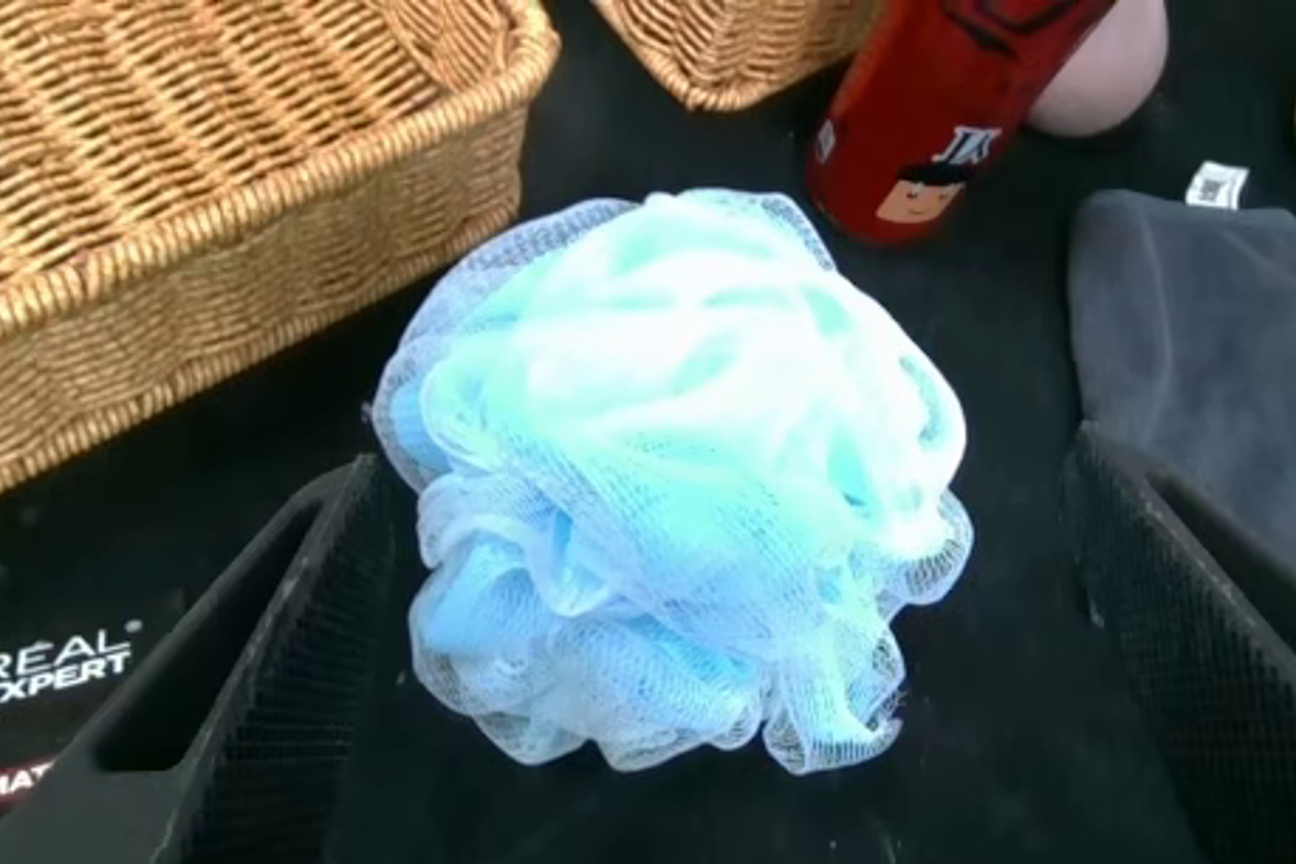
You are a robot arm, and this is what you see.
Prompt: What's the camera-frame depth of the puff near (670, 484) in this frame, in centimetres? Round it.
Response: It's 18 centimetres away.

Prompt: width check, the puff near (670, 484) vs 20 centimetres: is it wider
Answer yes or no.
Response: No

